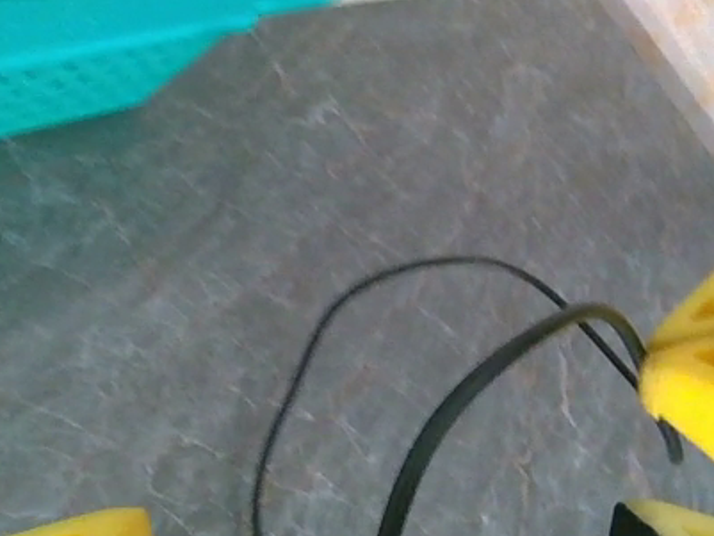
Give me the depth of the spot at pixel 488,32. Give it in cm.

46.1cm.

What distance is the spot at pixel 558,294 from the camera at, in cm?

38.1cm.

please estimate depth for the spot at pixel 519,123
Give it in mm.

435mm.

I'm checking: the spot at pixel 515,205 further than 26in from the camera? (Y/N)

N.

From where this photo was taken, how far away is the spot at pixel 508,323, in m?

0.352m.

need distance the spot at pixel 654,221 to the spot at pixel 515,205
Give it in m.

0.137m.

